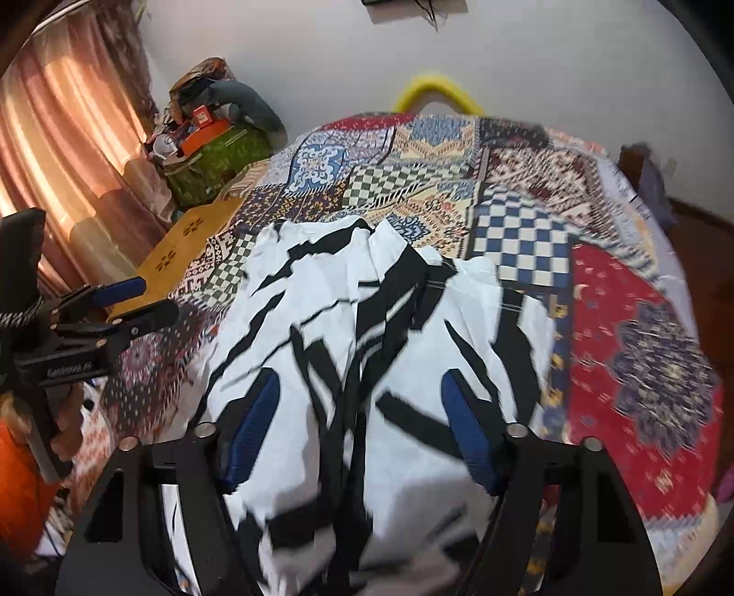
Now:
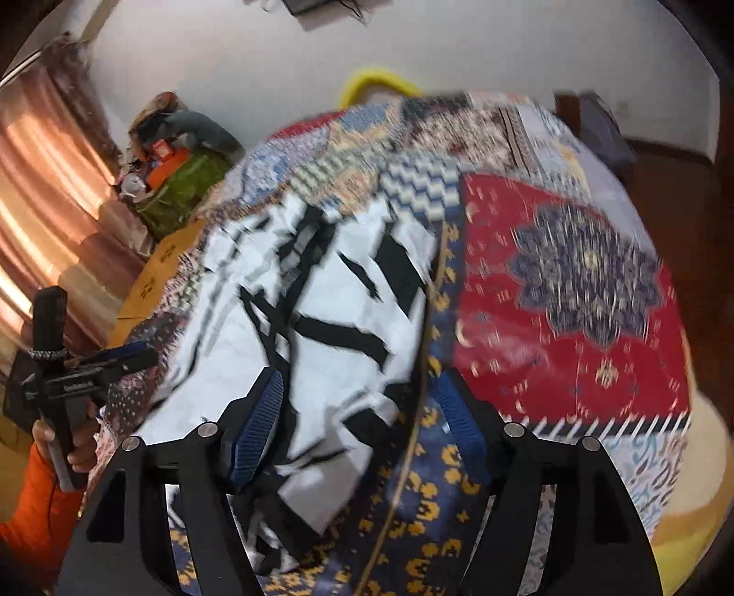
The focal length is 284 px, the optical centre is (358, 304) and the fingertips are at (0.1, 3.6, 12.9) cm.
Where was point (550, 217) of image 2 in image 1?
[649, 316]
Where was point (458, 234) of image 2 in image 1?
[567, 313]
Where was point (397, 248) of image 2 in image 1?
[520, 337]
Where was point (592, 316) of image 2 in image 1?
[665, 427]
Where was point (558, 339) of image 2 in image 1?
[641, 450]
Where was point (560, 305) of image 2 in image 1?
[646, 413]
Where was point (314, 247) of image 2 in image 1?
[411, 303]
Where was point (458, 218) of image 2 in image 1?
[566, 292]
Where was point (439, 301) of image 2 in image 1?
[551, 396]
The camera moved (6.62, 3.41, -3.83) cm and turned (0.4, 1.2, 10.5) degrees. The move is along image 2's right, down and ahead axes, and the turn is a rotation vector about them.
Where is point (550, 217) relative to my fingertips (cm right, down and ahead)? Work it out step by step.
In image 1: (649, 316)
Lens distortion: too large to triangulate
Estimated depth ≈ 16.4 cm
Right of the camera ≈ 13.9 cm
Down from the camera ≈ -6.3 cm
From the fingertips = (right, down, depth) - fingertips = (13.9, -6.3, 16.4) - (0.1, 3.6, 12.9) = (13.8, -9.9, 3.5) cm
Between the fingers? no
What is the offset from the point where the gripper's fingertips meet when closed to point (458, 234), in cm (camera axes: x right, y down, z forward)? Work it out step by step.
In image 1: (567, 313)
Lens distortion: too large to triangulate
Estimated depth ≈ 20.4 cm
Right of the camera ≈ 7.7 cm
Down from the camera ≈ -5.4 cm
From the fingertips = (right, down, depth) - fingertips = (7.7, -5.4, 20.4) - (0.1, 3.6, 12.9) = (7.6, -9.0, 7.5) cm
Between the fingers? no
